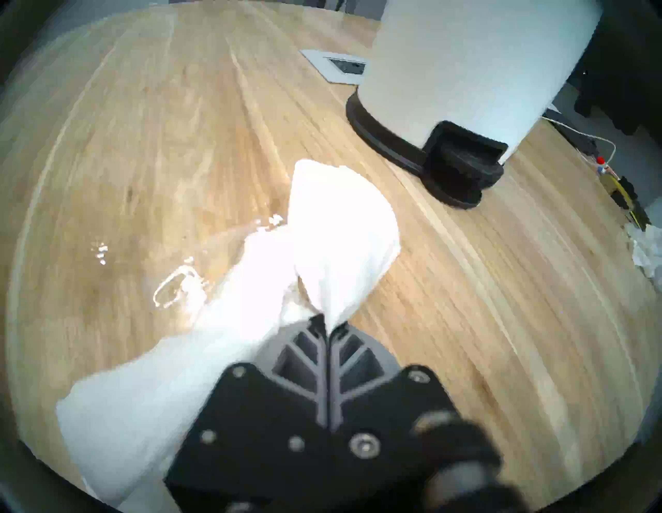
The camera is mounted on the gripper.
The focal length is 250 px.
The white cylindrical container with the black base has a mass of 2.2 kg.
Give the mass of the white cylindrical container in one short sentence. The white cylindrical container has a mass of 2.2 kg.
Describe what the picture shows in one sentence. A black and grey gripper holds a white tissue or cloth over a wooden table with clear liquid on it, near a white cylindrical container with a black base.
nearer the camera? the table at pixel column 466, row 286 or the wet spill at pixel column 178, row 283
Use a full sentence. In the depth comparison of the table at pixel column 466, row 286 and the wet spill at pixel column 178, row 283, the closer one is the wet spill.
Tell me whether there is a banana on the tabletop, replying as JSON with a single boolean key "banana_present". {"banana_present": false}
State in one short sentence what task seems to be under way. The gripper seems to be wiping up a spill with a white tissue or cloth.
